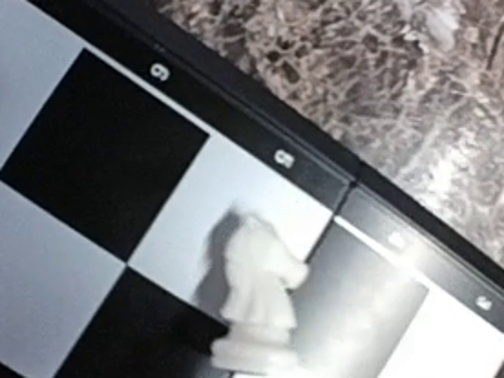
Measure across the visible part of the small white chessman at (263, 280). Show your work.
Real size ≈ 3.1 cm
Endpoints: (252, 373), (271, 226)
Size in the image = √((271 − 252)² + (373 − 226)²) = 148 px
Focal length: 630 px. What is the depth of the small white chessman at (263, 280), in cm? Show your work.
Depth = focal length × real size / size in the image = 630 × 3.1 / 148 = 13.2 cm
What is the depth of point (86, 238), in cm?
12.3
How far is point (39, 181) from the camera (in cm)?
12.2
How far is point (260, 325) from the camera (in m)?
0.128
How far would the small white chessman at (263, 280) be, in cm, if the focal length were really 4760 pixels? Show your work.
Depth = focal length × real size / size in the image = 4760 × 3.1 / 148 = 99.7 cm
